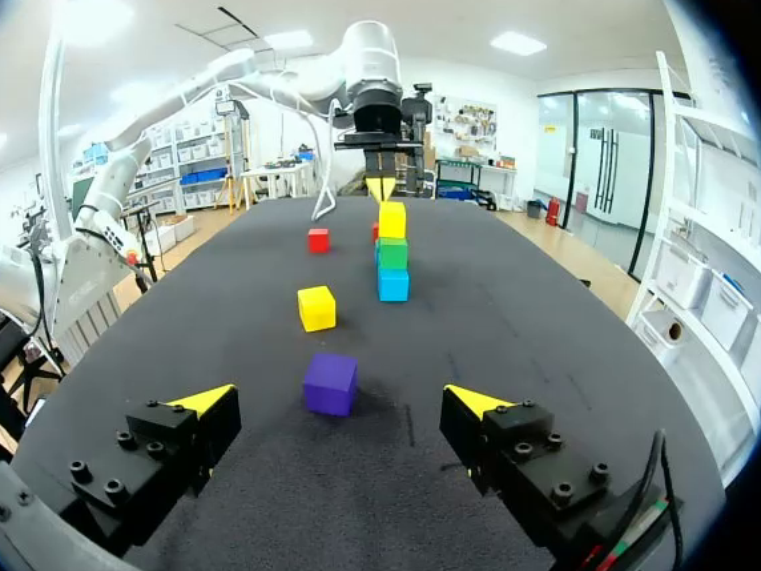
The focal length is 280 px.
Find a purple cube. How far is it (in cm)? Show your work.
Location: (330, 385)
Edge pixels: (305, 380), (355, 388)
Apparent size = sqrt((355 - 305)**2 + (388 - 380)**2) = 51 px
Actual size ~ 3.2 cm
Depth = focal length * actual size / apparent size = 280 * 3.2 / 51 = 17.6 cm
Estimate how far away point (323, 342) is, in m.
0.249
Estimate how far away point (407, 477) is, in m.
0.137
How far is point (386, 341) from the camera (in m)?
0.250
